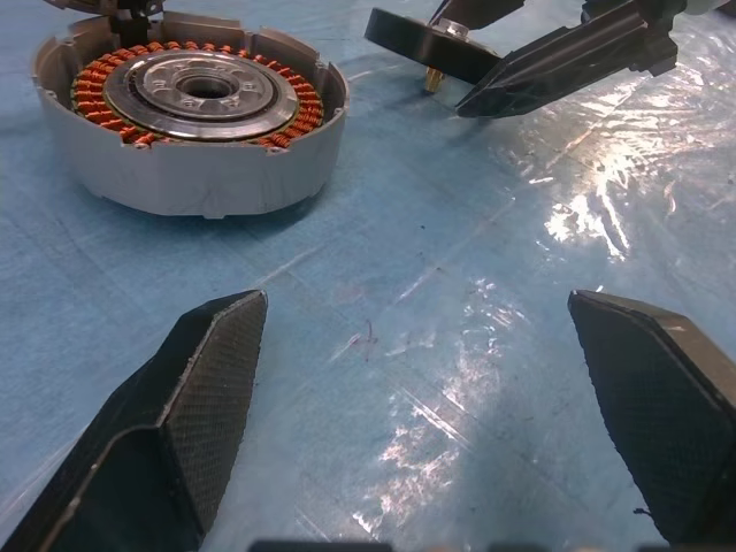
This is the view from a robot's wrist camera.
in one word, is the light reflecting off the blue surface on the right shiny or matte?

shiny

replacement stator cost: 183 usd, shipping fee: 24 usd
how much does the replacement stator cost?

183 usd

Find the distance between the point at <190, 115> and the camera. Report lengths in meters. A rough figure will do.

0.13

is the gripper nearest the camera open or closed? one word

open

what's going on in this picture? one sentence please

a gripper's two black fingers reach over a scuffed, shiny blue surface, with a round grey housing holding a ring of copper coils at the upper left and another black gripper holding a dark disc-like part at the upper right.

